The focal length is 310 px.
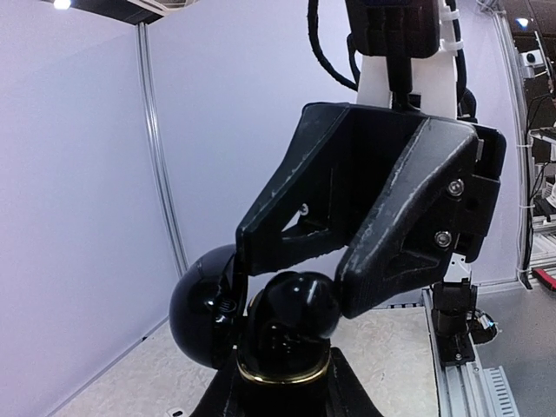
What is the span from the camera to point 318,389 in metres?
0.067

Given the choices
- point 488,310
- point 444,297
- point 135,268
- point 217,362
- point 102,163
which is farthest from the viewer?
point 135,268

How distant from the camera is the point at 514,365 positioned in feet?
1.269

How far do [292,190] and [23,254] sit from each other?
0.660 metres

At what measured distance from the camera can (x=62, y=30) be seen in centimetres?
55.9

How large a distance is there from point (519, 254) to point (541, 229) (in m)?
0.445

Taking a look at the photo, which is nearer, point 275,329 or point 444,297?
point 275,329

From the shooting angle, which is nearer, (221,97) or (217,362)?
(217,362)

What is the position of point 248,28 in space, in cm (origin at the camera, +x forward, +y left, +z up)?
(74.8, 8.5, 50.1)

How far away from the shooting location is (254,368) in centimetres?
7.1

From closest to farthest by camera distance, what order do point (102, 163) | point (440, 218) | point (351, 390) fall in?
point (351, 390) < point (440, 218) < point (102, 163)

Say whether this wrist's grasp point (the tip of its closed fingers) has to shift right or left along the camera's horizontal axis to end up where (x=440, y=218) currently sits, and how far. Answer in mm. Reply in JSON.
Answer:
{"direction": "right", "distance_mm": 63}

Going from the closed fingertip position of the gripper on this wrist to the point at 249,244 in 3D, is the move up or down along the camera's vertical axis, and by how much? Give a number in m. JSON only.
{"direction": "up", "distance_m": 0.040}

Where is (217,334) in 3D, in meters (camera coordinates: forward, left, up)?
(0.086, 0.018, -0.038)

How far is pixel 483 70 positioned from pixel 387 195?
76.7cm

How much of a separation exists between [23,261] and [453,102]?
2.367ft

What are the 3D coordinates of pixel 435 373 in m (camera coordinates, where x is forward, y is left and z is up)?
(0.452, -0.285, -0.298)

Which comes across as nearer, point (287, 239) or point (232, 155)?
point (287, 239)

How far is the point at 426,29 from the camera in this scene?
0.091m

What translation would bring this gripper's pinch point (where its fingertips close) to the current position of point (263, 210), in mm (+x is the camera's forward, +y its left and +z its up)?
(3, 6, 50)

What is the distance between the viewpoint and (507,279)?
65.8 cm

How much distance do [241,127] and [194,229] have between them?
35.2 centimetres

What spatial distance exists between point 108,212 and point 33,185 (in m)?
0.231

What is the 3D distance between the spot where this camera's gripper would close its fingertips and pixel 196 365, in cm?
61.7

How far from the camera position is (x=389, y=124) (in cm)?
11.7

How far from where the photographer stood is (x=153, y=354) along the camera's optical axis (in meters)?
0.654

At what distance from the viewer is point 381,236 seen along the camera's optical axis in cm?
7.8
